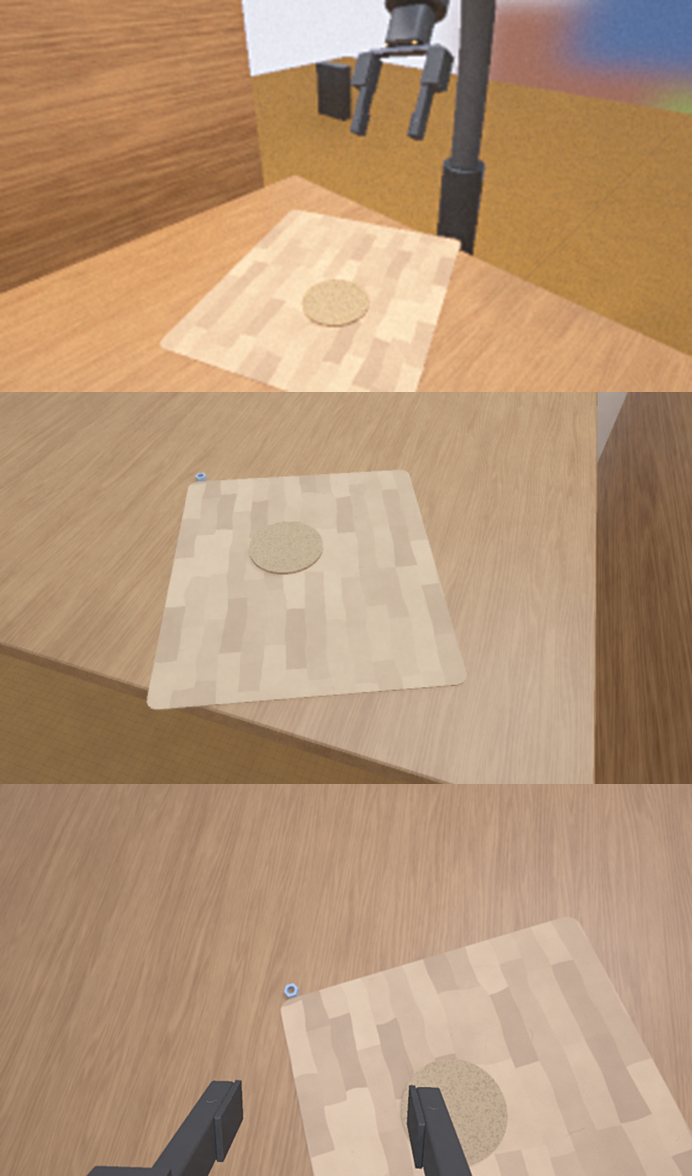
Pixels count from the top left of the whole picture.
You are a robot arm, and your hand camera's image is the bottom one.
Query: Which one's closer to the fingers, the nut located at x=290, y=987 or the coaster located at x=466, y=1105?
Result: coaster
